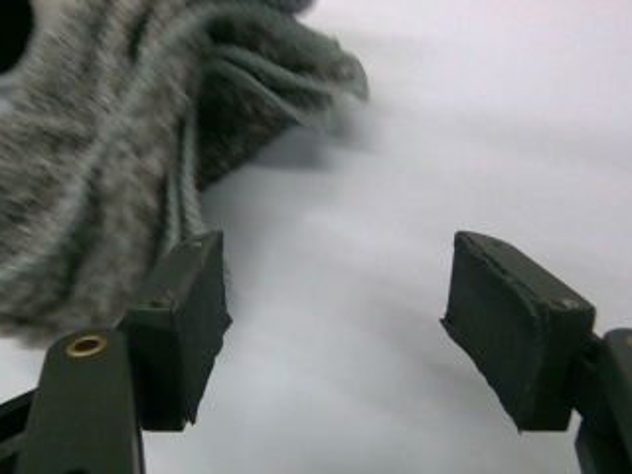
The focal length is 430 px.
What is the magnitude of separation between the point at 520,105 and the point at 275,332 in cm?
13.1

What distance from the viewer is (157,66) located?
141mm

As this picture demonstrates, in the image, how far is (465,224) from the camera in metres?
0.157

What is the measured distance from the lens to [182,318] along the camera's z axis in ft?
0.237

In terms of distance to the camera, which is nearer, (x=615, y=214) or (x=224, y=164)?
(x=615, y=214)

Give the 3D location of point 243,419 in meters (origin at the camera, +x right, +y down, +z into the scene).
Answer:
(-0.024, 0.061, 0.142)

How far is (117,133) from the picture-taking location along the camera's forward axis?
0.148 meters

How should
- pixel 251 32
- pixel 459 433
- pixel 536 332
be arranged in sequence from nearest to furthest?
pixel 536 332 < pixel 459 433 < pixel 251 32

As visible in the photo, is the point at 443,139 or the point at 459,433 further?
the point at 443,139

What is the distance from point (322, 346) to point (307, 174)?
0.236ft

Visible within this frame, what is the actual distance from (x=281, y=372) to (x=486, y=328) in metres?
0.081

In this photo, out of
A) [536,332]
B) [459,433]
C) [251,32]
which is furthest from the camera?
[251,32]

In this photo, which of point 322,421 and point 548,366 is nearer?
point 548,366

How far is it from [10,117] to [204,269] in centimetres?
14.8

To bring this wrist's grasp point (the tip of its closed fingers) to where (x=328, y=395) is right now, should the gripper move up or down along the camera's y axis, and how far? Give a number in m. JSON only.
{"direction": "down", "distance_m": 0.045}

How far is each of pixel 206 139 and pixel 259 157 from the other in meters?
0.025

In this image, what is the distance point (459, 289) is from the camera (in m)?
0.097

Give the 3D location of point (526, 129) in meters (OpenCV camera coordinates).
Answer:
(0.082, -0.042, 0.168)

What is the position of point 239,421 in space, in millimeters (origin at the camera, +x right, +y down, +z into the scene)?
(-25, 62, 142)

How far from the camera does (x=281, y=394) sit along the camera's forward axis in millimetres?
143

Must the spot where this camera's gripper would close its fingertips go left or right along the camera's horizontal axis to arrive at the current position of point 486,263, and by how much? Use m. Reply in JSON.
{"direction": "right", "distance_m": 0.028}

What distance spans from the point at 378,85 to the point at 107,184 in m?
0.121

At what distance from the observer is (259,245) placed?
0.170 m

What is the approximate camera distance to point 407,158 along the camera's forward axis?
173 millimetres

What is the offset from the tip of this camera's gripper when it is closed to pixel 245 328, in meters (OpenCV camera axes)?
(-0.031, 0.027, 0.044)

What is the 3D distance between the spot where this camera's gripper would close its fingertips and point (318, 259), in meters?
0.050

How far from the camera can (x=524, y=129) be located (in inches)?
6.64
